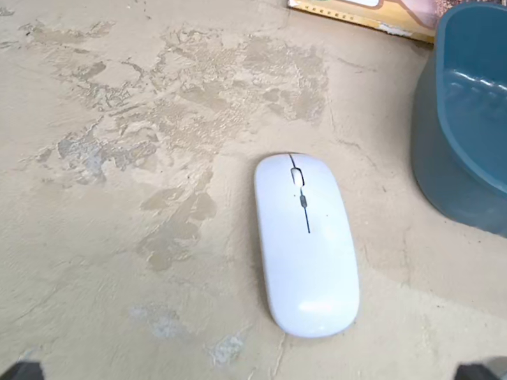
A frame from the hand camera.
1. Across, is the white mouse at [300, 208] bigger than 0.9 inches? Reply YES or NO.
YES
2. Compute the real length of the white mouse at [300, 208].
~4.2 inches
